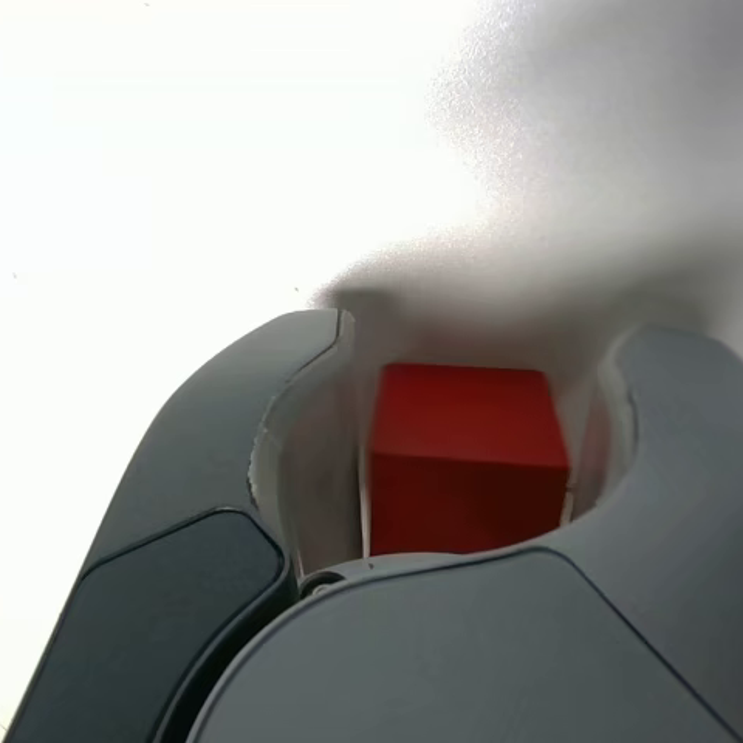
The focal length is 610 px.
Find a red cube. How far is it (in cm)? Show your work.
Pixel: (468, 452)
Endpoints: (368, 460), (565, 454)
Span in the image = √((565 - 368)² + (460 - 454)²) = 197 px
True span ≈ 3.9 cm
Distance from the camera = focal length × true span / span in the image = 610 × 3.9 / 197 = 12.1 cm
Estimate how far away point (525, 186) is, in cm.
13.2
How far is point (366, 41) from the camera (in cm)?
12.3
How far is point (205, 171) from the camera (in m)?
0.14
